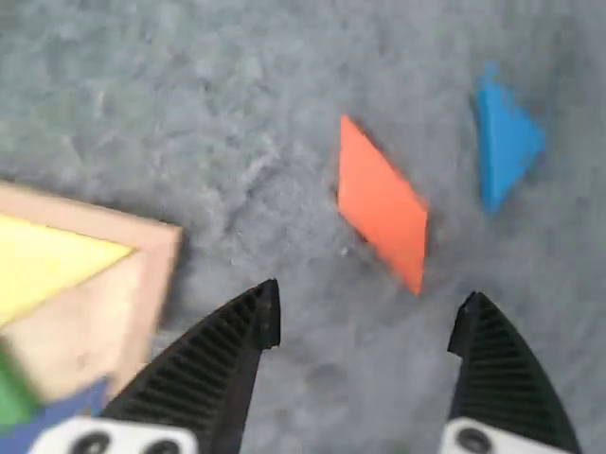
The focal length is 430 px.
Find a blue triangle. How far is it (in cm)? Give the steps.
Pixel: (504, 137)
Endpoints: (478, 138), (544, 135)
Size in the image = √((544 - 478)² + (138 - 135)²) = 66 px
Actual size ≈ 2.8 cm
Distance from the camera = focal length × actual size / size in the image = 430 × 2.8 / 66 = 18.2 cm
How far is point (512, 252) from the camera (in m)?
0.185
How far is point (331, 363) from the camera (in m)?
0.186
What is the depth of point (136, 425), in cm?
7.6
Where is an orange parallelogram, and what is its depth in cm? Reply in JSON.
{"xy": [383, 202], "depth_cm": 17.1}
